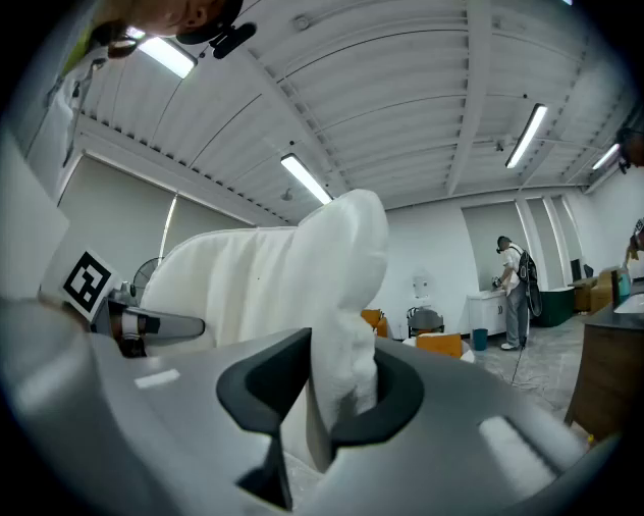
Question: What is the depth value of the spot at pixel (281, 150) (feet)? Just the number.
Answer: 5.7

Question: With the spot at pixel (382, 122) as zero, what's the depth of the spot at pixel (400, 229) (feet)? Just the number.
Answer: 4.9

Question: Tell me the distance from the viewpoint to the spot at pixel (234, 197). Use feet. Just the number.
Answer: 8.4

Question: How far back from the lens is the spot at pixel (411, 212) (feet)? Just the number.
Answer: 9.1

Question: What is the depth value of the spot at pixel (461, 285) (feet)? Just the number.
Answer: 7.0

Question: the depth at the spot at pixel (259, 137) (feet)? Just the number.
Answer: 4.9

